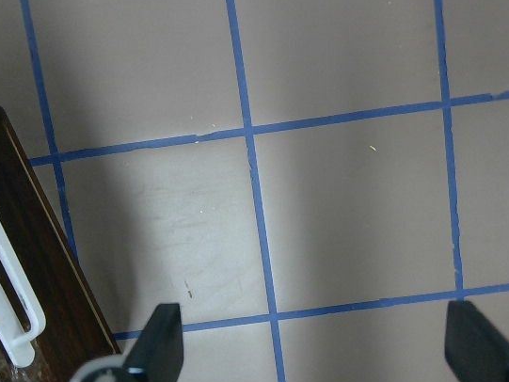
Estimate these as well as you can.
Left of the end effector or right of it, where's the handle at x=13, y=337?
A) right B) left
B
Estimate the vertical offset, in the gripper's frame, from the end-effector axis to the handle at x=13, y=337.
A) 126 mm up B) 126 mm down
B
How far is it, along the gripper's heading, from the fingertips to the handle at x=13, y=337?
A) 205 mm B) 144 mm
A
